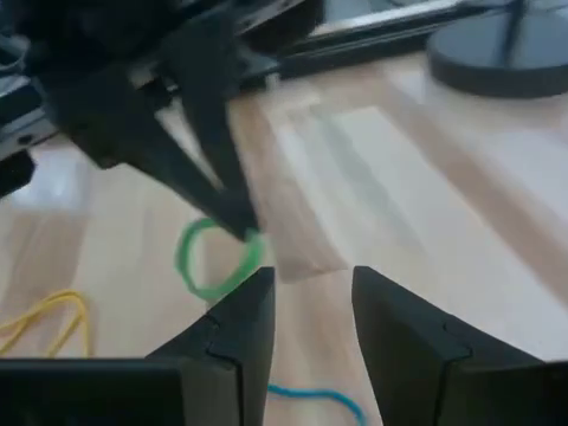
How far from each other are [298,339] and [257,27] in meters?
0.154

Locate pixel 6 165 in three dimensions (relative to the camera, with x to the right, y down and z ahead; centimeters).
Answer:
(-11.6, -2.0, 15.8)

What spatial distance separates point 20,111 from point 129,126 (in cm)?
4.5

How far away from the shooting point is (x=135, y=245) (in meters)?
0.266

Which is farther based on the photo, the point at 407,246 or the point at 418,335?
the point at 407,246

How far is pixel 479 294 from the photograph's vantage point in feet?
0.662

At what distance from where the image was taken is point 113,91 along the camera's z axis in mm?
128

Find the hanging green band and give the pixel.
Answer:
[208,257]

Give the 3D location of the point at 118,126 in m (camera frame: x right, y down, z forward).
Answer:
(-0.056, -0.030, 0.131)

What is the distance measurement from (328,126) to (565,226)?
200mm

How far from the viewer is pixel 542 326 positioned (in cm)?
18.4

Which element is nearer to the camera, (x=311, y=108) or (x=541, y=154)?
(x=541, y=154)

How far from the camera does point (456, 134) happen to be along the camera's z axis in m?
0.318

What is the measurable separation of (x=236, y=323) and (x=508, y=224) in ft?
0.722

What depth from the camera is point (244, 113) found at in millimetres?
400

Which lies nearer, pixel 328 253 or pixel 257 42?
pixel 257 42

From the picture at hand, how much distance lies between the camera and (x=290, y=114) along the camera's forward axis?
38.3 centimetres

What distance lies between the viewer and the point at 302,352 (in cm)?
19.0
